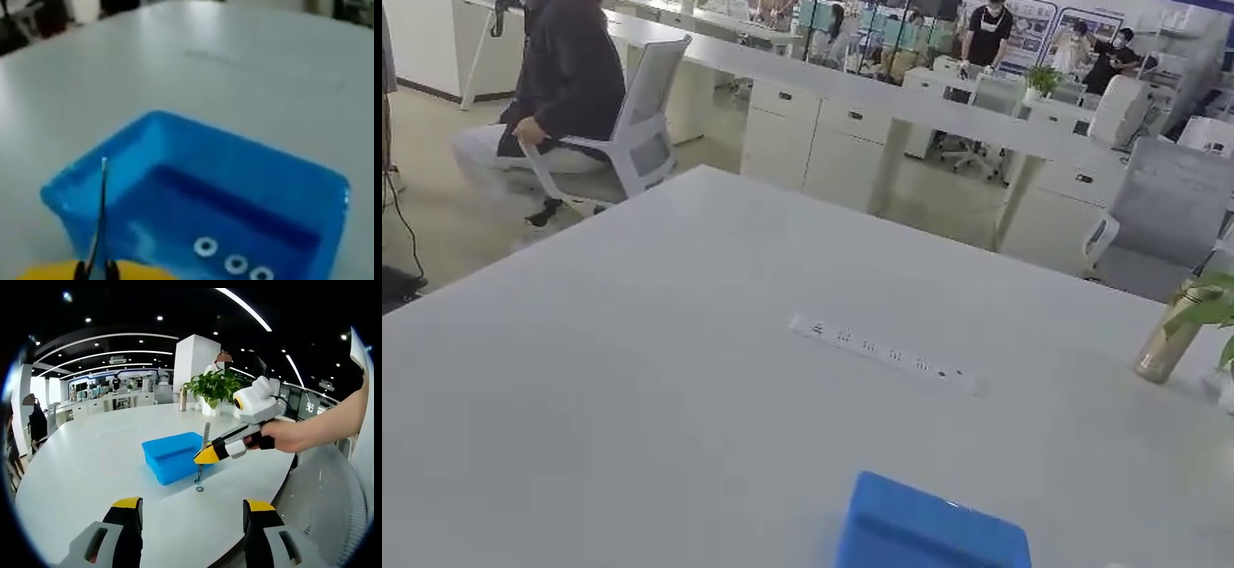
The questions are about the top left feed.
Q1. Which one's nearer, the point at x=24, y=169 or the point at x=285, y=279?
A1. point at x=285, y=279

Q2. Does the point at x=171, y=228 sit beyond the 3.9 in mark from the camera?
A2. Yes.

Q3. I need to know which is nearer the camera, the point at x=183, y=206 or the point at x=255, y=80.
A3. point at x=183, y=206

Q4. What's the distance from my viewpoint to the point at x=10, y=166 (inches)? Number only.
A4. 10.3

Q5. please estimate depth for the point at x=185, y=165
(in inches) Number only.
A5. 9.5

